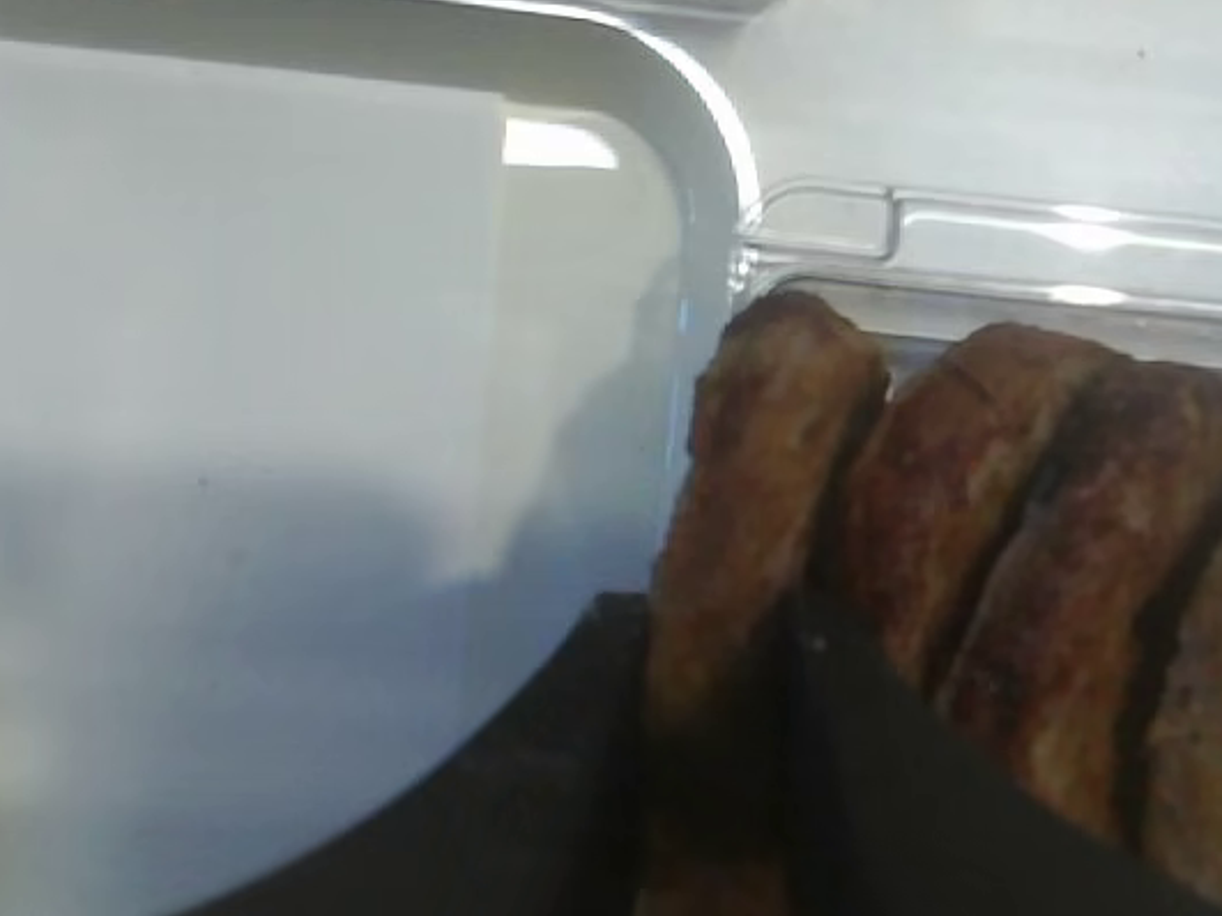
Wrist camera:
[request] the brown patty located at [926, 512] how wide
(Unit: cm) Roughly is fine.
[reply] 2 cm
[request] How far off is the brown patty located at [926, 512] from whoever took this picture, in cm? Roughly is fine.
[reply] 13 cm
